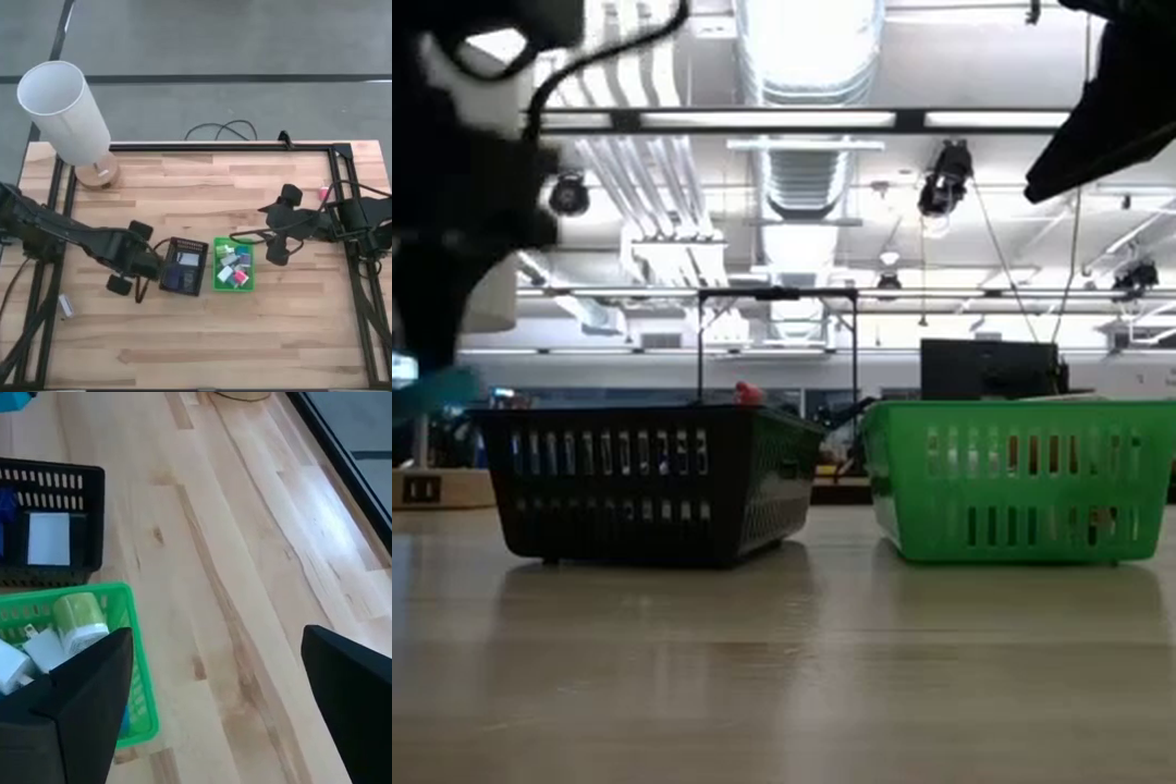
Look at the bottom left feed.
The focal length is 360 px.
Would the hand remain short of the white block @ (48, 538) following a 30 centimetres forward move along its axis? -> no
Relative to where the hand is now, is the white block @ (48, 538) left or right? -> left
